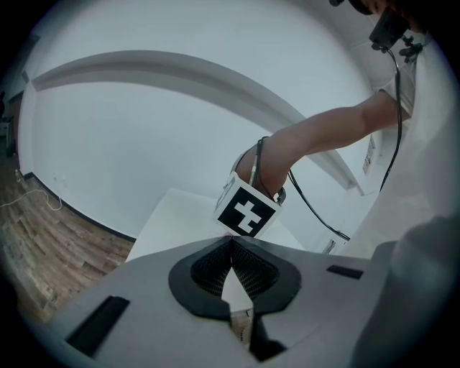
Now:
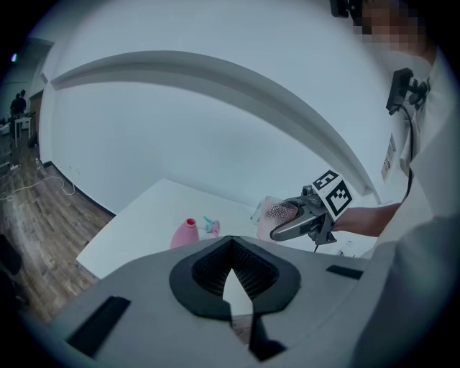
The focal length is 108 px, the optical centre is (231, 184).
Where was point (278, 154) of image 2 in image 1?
hidden
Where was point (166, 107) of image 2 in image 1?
[172, 114]
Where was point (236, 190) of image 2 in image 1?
hidden
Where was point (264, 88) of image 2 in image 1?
[269, 101]
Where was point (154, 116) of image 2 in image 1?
[158, 123]
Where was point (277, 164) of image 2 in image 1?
hidden
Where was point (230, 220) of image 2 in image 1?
hidden
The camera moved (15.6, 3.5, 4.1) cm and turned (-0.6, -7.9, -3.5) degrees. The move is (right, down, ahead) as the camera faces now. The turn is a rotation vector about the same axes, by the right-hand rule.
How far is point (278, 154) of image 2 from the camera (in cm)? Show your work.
Same point in image 1: hidden, so can't triangulate
Estimated depth: about 68.4 cm
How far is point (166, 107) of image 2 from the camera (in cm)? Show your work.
Same point in image 1: (172, 114)
Lens distortion: too large to triangulate
Estimated depth: about 54.0 cm
